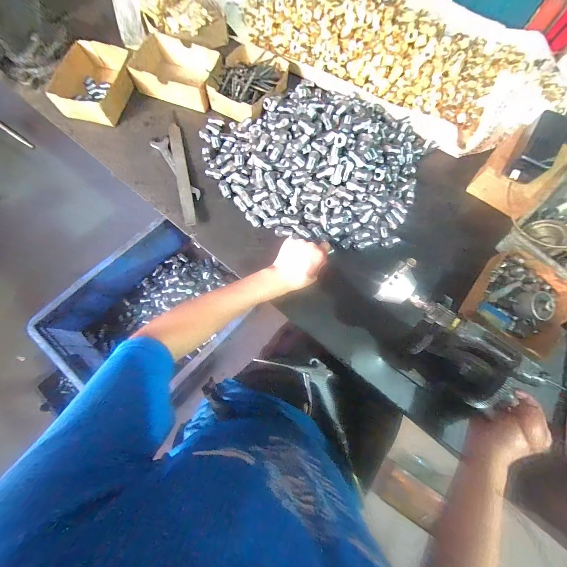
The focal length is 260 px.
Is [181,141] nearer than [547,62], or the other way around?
[181,141]

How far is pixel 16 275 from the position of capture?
1145mm

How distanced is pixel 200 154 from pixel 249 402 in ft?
1.731

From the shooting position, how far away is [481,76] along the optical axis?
60.8 centimetres

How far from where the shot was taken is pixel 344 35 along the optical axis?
0.606m

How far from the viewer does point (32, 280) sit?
1146 mm

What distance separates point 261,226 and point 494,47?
786 mm

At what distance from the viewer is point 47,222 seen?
1.125 m

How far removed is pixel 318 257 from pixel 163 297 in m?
0.420

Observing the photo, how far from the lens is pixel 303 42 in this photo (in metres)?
0.621

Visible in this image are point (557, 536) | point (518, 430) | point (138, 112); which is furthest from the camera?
point (138, 112)

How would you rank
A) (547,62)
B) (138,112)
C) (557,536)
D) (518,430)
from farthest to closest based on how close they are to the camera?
(547,62) > (138,112) > (557,536) > (518,430)

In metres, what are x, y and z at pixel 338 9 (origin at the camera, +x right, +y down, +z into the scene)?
(0.128, -0.632, 0.590)

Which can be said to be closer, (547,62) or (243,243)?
(243,243)

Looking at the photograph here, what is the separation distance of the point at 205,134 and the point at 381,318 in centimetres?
52.9

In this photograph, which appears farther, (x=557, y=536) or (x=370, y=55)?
(x=370, y=55)

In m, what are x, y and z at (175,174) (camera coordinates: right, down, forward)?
(-0.224, -0.228, 0.533)

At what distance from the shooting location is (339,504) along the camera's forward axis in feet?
0.894

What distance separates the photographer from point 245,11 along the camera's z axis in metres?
0.685

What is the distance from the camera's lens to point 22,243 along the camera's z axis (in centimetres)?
112.7

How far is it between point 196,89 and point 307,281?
1.650ft

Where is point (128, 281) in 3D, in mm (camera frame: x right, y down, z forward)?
(-396, -6, 654)

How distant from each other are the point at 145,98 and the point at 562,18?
218.9 centimetres
